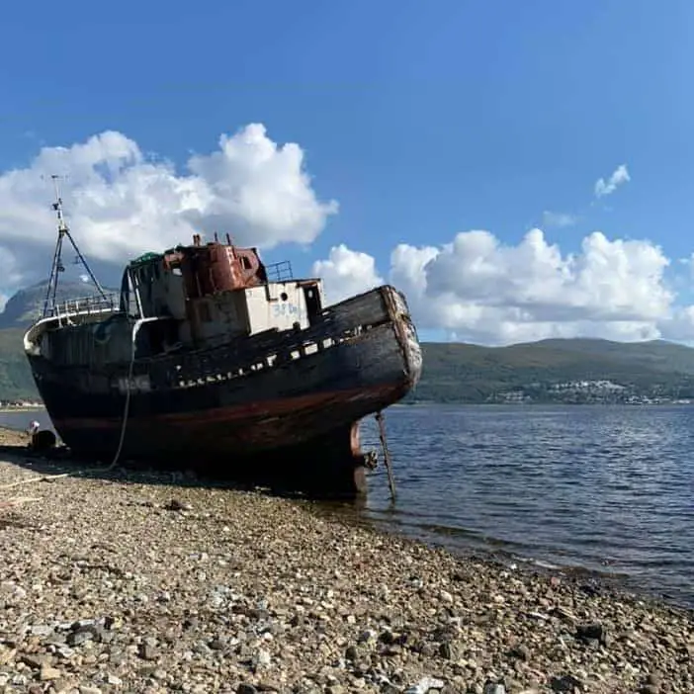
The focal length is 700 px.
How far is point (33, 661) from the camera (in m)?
6.625
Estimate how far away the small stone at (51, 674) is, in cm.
635.5
